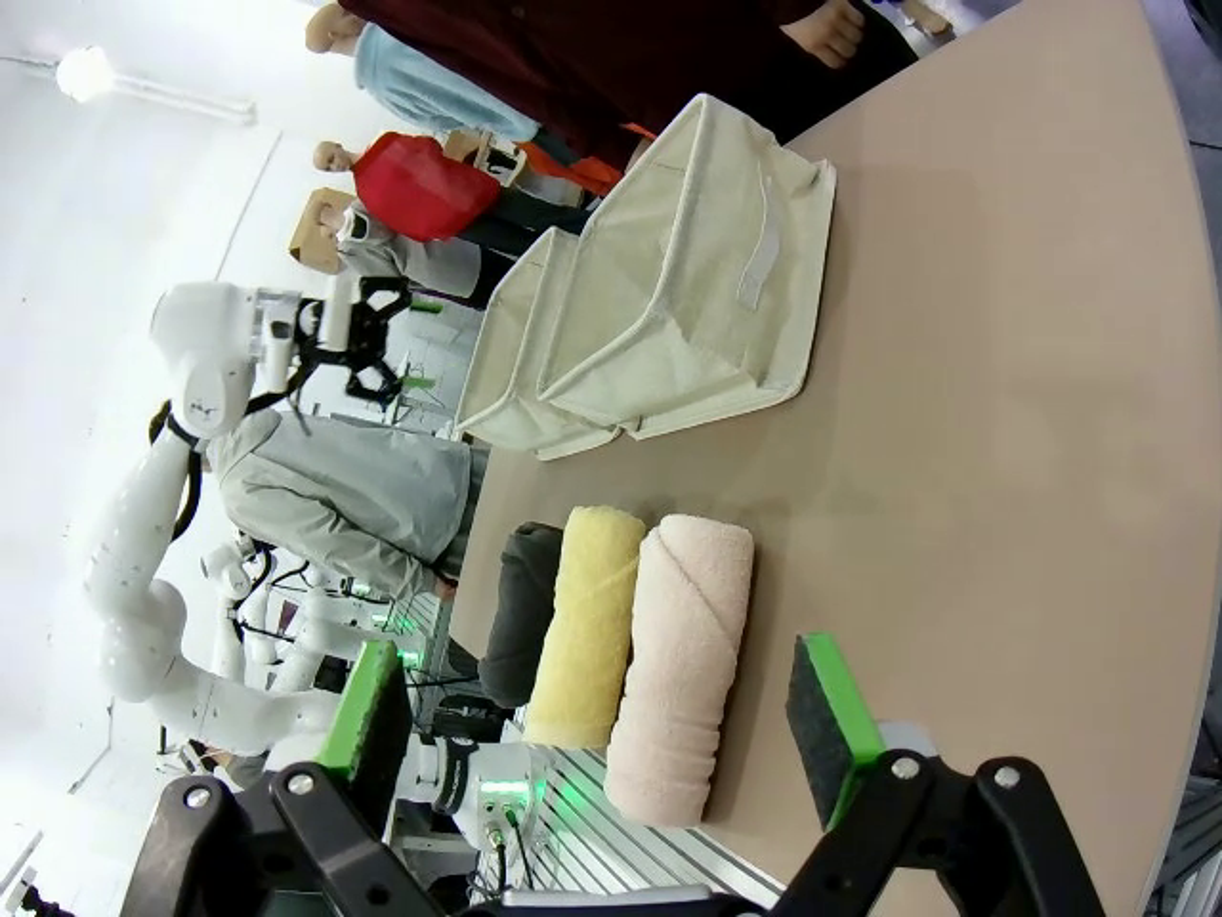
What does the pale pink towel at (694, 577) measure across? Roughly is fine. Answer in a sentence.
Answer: The real width of the pale pink towel at (694, 577) is roughly 3 inches.
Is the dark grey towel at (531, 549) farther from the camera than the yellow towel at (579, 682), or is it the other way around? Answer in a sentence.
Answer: Out of the dark grey towel at (531, 549) and the yellow towel at (579, 682), the one further from the camera is the dark grey towel.
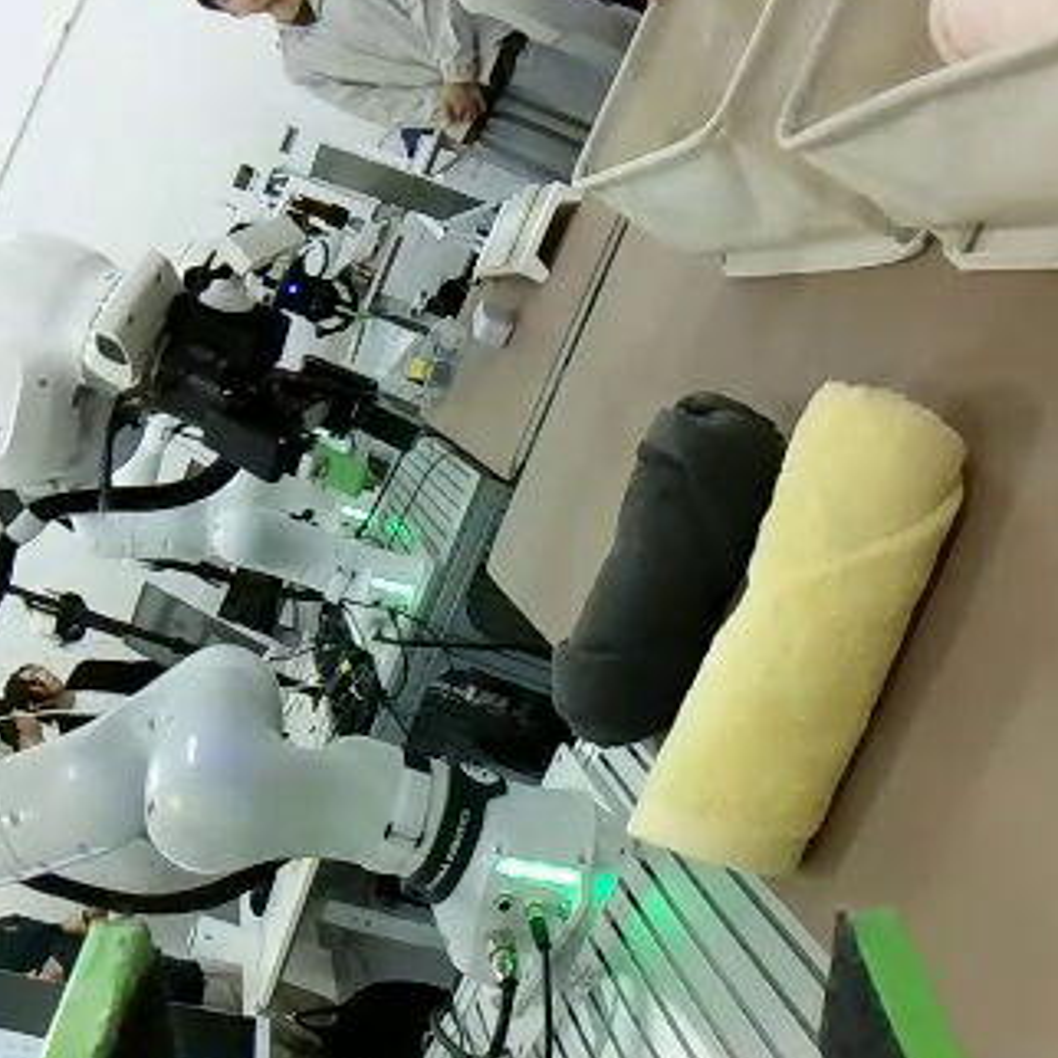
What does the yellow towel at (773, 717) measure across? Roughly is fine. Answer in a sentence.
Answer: The real width of the yellow towel at (773, 717) is roughly 3 inches.
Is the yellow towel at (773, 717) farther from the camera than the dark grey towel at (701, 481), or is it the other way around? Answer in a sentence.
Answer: Out of the yellow towel at (773, 717) and the dark grey towel at (701, 481), the one further from the camera is the dark grey towel.
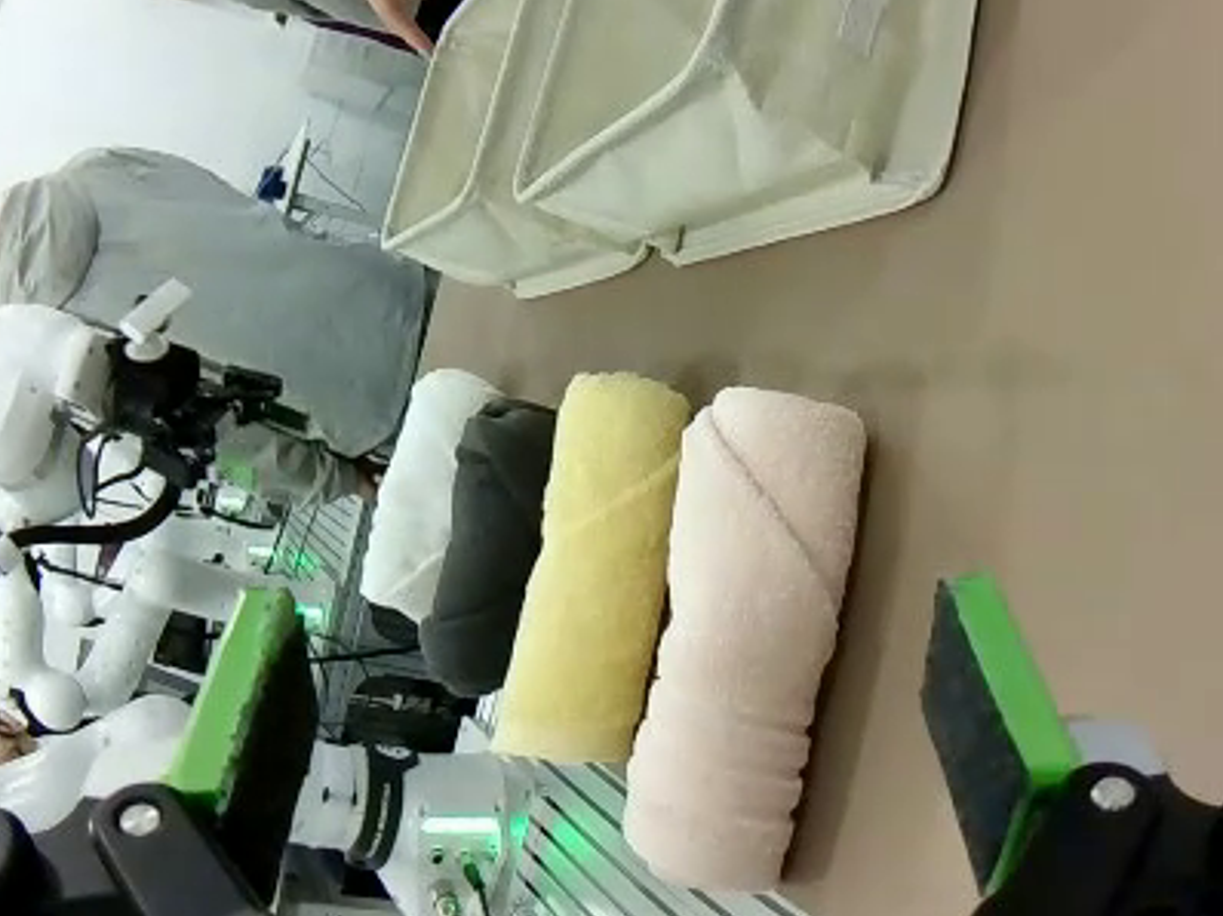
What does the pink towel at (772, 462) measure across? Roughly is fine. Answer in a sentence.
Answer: The real width of the pink towel at (772, 462) is roughly 3 inches.
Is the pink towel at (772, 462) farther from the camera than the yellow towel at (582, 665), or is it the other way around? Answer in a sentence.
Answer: Out of the pink towel at (772, 462) and the yellow towel at (582, 665), the one further from the camera is the yellow towel.
